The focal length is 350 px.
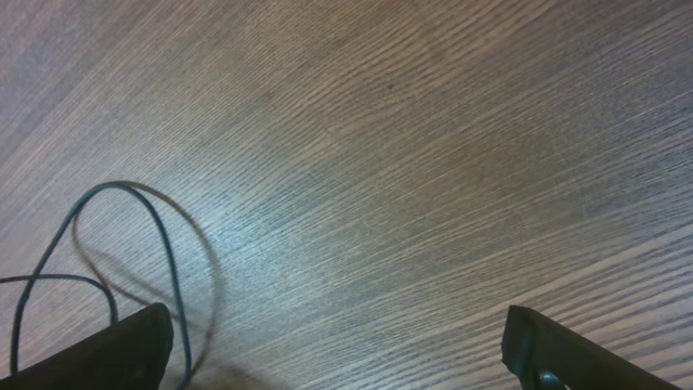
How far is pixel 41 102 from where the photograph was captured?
0.28 metres

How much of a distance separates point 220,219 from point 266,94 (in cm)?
8.8

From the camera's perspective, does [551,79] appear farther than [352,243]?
No

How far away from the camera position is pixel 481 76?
17.9 cm

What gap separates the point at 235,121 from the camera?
0.737 ft

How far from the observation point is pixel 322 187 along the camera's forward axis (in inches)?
8.34

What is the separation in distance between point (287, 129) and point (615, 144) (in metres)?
0.17

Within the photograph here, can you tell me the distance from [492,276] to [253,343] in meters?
0.16

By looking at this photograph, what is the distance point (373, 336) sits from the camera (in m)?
0.21

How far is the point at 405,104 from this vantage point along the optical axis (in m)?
0.19

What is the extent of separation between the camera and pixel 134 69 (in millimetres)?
244

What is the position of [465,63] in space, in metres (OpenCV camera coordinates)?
(0.063, -0.068, 0.181)

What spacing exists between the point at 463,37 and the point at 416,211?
0.09 m

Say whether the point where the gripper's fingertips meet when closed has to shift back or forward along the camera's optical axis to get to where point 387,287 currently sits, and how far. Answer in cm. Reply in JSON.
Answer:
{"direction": "forward", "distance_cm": 11.2}

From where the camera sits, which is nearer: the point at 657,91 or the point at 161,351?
the point at 161,351

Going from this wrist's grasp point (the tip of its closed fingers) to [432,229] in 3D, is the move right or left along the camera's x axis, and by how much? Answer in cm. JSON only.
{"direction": "right", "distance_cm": 5.0}

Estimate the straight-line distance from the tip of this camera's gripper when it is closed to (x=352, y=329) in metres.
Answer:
0.13

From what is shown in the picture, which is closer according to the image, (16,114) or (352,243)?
(352,243)

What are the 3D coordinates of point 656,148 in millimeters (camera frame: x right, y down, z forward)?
(145, -21, 160)

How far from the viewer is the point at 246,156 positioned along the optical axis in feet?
0.74

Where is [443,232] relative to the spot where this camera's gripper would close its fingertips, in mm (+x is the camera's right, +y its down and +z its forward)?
(56, -14, 99)

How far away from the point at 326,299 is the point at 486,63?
6.37 inches

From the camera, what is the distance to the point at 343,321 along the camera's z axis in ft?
0.71

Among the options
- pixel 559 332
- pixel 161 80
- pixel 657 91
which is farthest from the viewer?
pixel 161 80

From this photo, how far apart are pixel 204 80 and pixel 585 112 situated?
219mm

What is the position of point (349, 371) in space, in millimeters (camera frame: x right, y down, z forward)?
(4, 111, 220)

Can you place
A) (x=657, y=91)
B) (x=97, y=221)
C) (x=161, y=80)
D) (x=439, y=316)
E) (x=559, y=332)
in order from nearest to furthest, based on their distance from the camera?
(x=559, y=332)
(x=657, y=91)
(x=439, y=316)
(x=161, y=80)
(x=97, y=221)
